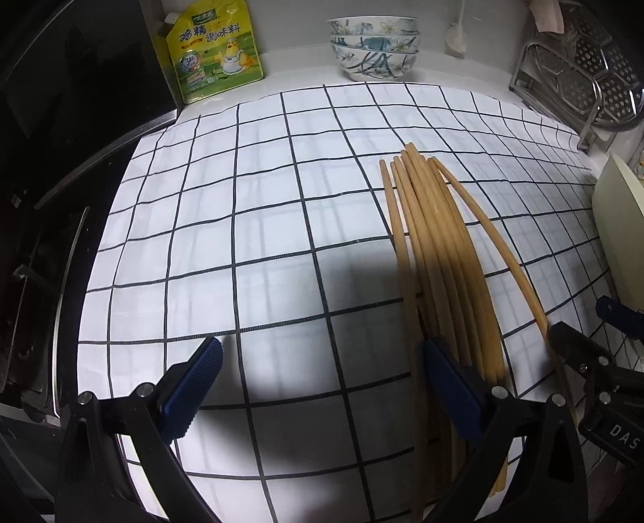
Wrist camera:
**Question:** If I drew a straight line from pixel (323, 68) to pixel (186, 163), how long would it be? (in centimeters) No need to be exact.
**Answer:** 27

**Question:** Which sits in front relative to the camera, pixel (267, 272) or pixel (323, 68)?
**Answer:** pixel (267, 272)

**Question:** Range to pixel (337, 198)? (in centimeters) No need to be exact.
**Answer:** 16

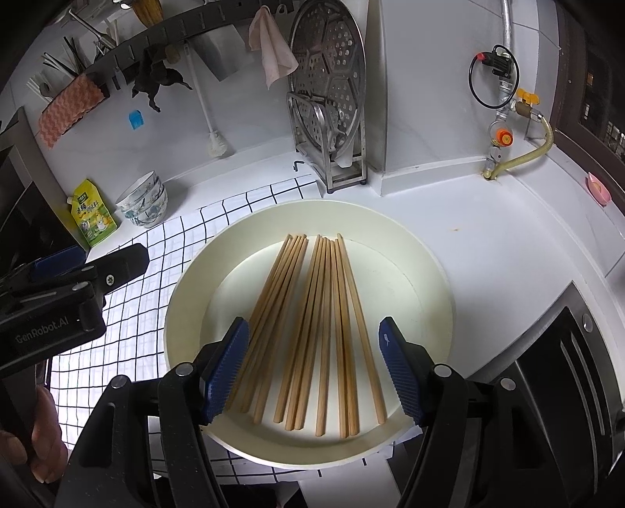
**Question:** If I drew a straight line from pixel (449, 293) to pixel (182, 213), how long would it be? (in centimeters) No need to be exact.
**Answer:** 52

**Question:** Range to pixel (182, 213)? (in centimeters) No need to be exact.
**Answer:** 47

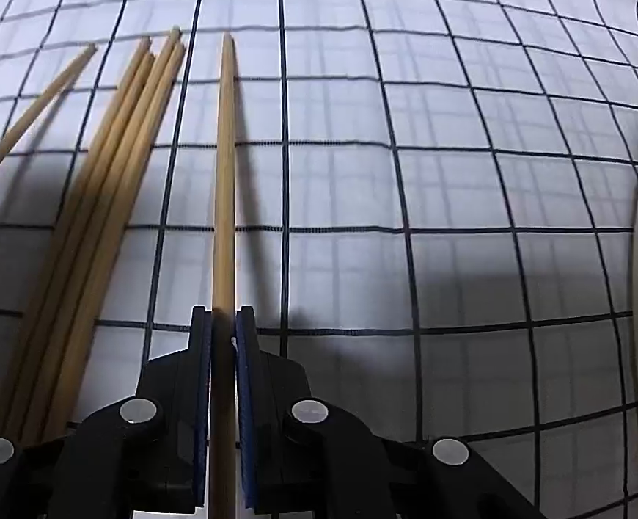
**Question:** If I drew a straight line from pixel (457, 267) to pixel (126, 439), how long would it be? (in centimeters) No need to be exact.
**Answer:** 13

**Question:** Range to pixel (457, 267)? (in centimeters) No need to be exact.
**Answer:** 17

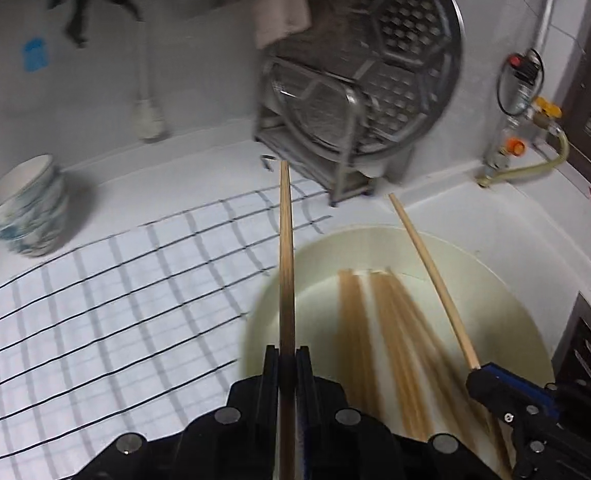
**Question:** If I drew a straight line from pixel (198, 366) to pixel (315, 227), how long would it be? (in centimeters) No need to be exact.
**Answer:** 22

**Question:** Range to pixel (416, 129)? (in centimeters) No need to be exact.
**Answer:** 31

